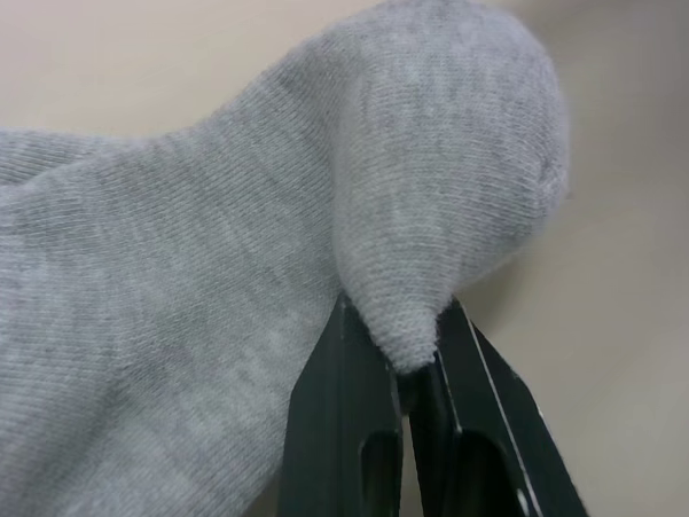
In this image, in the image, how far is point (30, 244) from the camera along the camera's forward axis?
0.293 feet

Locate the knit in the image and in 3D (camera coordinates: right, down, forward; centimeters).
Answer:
(260, 243), at (-1.8, -0.3, 9.7)

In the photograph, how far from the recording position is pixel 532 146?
0.242 ft

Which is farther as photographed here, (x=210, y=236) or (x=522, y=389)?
(x=210, y=236)

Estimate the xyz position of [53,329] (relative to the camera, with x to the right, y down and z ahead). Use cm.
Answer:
(-5.4, 1.3, 8.2)

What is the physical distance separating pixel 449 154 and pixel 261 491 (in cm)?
6.5

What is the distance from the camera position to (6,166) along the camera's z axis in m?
0.095

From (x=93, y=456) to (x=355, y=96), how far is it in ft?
0.265

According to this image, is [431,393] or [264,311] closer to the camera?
[431,393]

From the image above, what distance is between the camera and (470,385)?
63 mm

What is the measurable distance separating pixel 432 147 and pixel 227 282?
5.0 centimetres

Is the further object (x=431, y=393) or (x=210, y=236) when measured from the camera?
(x=210, y=236)

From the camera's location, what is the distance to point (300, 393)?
6.3 centimetres

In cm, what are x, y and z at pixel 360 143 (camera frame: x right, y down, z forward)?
(0.3, -2.0, 7.8)

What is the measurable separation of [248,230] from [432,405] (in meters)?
0.055

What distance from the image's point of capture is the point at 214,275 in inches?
3.70

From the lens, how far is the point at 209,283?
0.305ft

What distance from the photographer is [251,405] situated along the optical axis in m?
0.082
